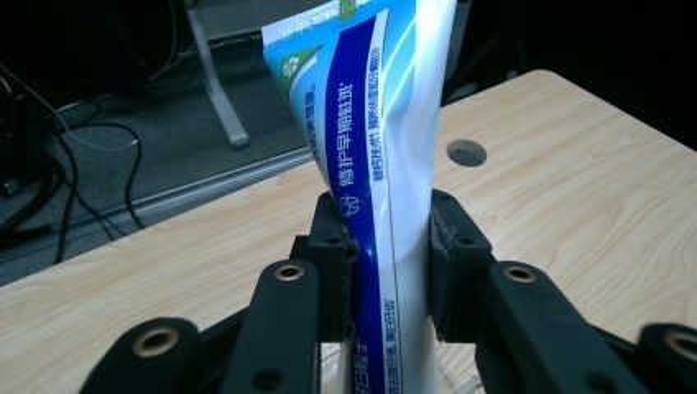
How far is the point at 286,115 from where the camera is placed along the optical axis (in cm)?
147.2

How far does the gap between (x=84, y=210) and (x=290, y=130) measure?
74.4 cm

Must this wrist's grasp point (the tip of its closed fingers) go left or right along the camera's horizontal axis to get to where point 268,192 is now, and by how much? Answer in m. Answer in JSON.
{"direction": "left", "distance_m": 0.097}

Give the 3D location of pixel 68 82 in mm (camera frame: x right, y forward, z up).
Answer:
(-1152, 1452, 471)

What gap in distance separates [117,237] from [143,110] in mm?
632

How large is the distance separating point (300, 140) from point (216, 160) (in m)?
0.317

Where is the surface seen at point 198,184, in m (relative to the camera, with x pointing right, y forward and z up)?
(-0.520, 1.228, 0.044)

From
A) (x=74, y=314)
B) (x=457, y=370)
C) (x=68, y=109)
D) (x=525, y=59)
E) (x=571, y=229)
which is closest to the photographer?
(x=457, y=370)

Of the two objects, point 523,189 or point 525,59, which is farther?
point 525,59

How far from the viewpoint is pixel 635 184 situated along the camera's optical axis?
409 mm

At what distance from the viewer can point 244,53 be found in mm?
1766

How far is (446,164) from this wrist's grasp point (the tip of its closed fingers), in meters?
0.330

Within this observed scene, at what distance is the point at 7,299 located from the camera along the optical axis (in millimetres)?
308

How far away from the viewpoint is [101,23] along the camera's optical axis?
1139 mm

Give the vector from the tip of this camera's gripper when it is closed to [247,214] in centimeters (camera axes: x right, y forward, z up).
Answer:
(-11.6, 25.9, -1.0)

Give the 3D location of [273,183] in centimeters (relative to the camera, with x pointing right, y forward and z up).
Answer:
(-8.4, 40.1, 1.6)

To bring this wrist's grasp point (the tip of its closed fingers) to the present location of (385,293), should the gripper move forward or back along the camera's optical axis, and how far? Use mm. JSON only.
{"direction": "back", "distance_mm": 35}

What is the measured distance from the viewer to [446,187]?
1.315 feet

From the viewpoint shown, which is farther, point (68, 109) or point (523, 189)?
point (68, 109)

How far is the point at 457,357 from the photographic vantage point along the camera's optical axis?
28.5 centimetres

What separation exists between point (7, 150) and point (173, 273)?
47.93 inches

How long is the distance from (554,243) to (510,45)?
1.216 metres

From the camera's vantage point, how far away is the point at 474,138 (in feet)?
1.491

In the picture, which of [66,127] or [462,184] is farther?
[66,127]

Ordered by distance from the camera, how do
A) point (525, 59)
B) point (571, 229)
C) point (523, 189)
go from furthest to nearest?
point (525, 59)
point (523, 189)
point (571, 229)

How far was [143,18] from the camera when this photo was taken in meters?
1.460

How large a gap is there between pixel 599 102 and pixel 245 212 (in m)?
0.510
